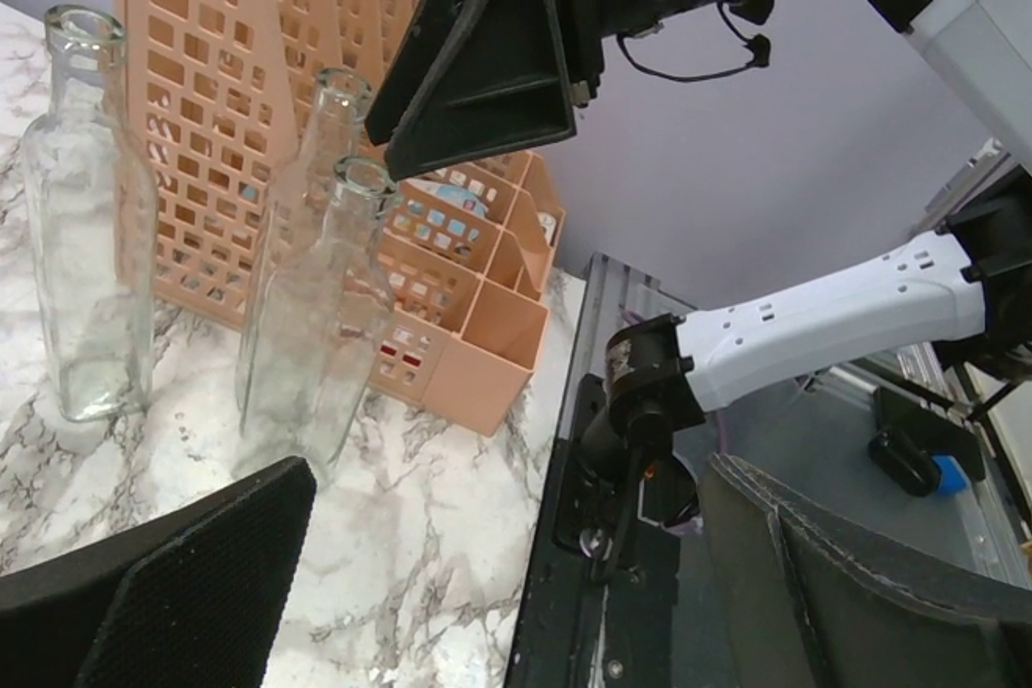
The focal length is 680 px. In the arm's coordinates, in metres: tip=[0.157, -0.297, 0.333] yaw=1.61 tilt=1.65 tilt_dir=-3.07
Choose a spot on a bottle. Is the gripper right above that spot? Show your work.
Bottle: at (88, 176)
Going straight down, the gripper lands: below the picture
Offset right in the picture ≈ -0.174 m
Offset up in the picture ≈ 0.209 m
Picture right, in the arm's axes = (cos(yaw), sin(yaw)) = (cos(1.61), sin(1.61)) = (-0.039, 0.999)
Picture up, in the arm's axes = (-sin(yaw), cos(yaw)) = (-0.999, -0.039)
Move = offset right * picture right + offset up * picture up = -0.174 * (-0.039, 0.999) + 0.209 * (-0.999, -0.039) = (-0.202, -0.182) m
New position = tip + move = (0.157, -0.297) + (-0.202, -0.182) = (-0.045, -0.479) m
Length of the move = sqrt((-0.202)^2 + (-0.182)^2) = 0.272 m
Lined up (within 0.02 m)? 0.272 >= 0.02, so no
